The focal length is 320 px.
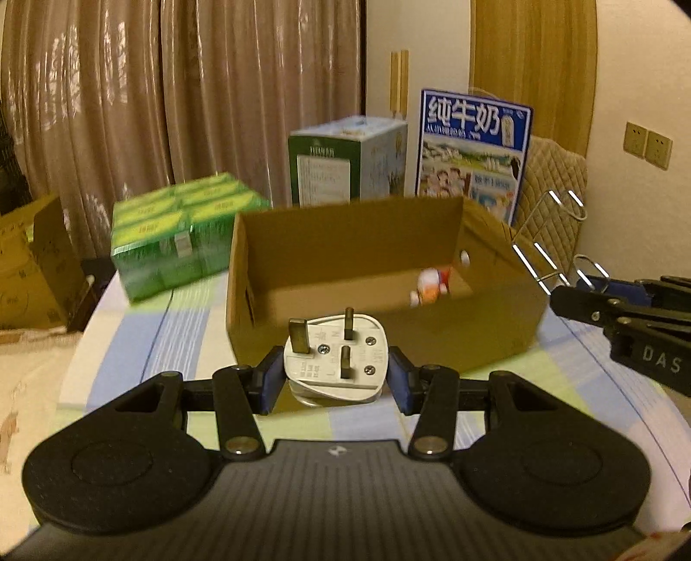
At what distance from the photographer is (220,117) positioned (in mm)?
1227

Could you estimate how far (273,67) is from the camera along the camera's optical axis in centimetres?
115.6

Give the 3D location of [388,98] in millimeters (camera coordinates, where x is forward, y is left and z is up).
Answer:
(1036, -184, 640)

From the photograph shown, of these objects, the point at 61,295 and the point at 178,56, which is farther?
the point at 178,56

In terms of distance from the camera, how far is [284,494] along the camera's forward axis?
0.153 ft

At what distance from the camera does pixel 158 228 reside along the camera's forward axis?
43.6 centimetres

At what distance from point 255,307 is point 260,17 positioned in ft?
4.215

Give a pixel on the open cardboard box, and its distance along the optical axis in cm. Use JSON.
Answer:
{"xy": [276, 276], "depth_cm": 45.4}

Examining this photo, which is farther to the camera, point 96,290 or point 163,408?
point 96,290

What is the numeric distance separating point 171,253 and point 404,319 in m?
0.356

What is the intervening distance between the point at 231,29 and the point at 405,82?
82.9 cm

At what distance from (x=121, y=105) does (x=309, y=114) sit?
0.873 meters

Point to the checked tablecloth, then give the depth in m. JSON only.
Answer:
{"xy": [143, 340], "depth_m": 0.376}

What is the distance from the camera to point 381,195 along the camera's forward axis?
1.872 feet

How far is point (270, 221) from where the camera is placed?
0.404 meters

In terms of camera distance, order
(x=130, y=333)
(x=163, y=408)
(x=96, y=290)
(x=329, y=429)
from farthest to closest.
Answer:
(x=96, y=290), (x=130, y=333), (x=329, y=429), (x=163, y=408)

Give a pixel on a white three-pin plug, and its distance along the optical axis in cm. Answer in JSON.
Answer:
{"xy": [334, 362], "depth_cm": 14.3}

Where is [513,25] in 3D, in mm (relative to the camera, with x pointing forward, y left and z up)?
(506, -421, 598)

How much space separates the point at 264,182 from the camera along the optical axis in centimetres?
142.8

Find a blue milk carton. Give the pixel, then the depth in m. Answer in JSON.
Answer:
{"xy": [470, 146], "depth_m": 0.565}

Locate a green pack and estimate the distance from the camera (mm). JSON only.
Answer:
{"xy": [181, 233], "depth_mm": 433}

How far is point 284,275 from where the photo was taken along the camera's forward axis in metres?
0.457
